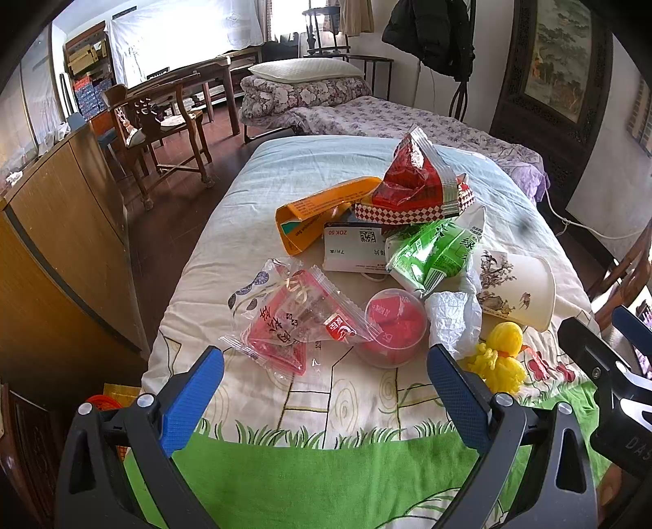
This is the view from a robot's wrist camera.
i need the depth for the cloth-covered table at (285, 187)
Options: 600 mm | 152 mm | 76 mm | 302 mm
302 mm
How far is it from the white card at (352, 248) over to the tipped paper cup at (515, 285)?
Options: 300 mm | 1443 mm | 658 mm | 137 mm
137 mm
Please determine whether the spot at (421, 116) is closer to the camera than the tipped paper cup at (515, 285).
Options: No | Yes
No
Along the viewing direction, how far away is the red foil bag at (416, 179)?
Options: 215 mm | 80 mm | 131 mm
131 mm
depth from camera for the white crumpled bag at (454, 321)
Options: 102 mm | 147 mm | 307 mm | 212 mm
147 mm
